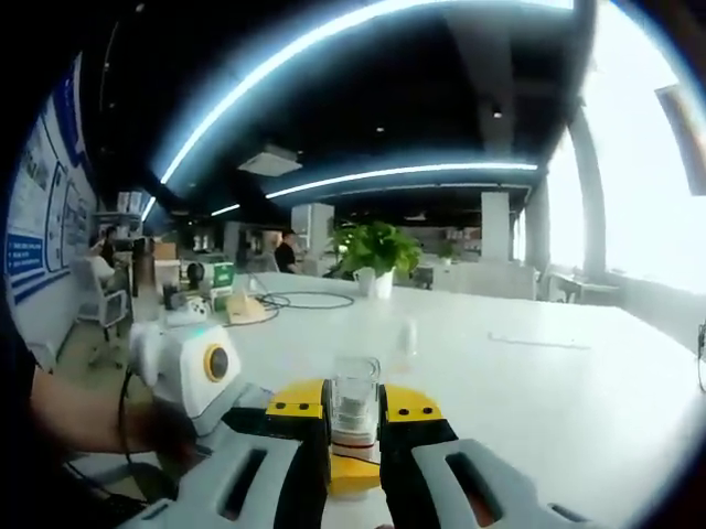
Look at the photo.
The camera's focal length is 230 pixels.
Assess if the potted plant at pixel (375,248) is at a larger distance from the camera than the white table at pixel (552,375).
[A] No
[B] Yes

[B] Yes

